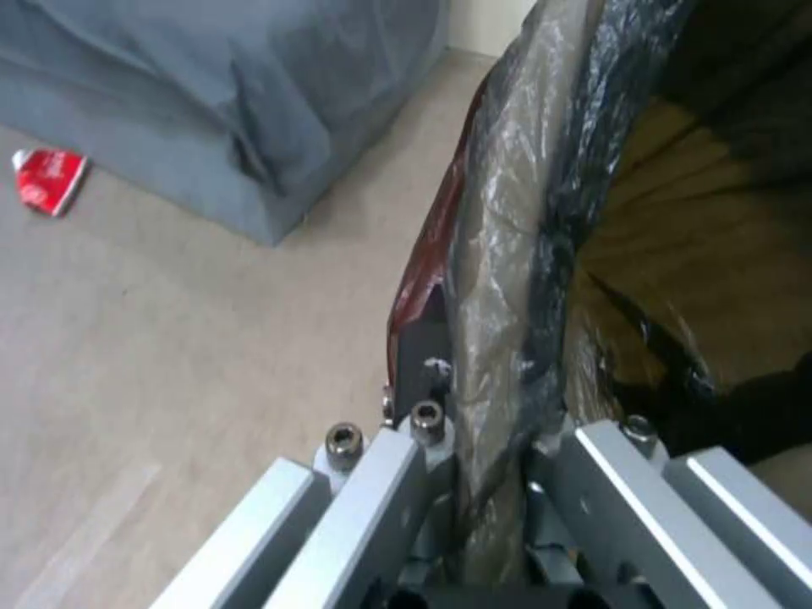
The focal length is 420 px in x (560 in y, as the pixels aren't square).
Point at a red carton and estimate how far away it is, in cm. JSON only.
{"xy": [49, 181], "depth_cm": 86.3}
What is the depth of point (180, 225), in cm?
81.1
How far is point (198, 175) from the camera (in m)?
0.749
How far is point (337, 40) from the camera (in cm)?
68.2
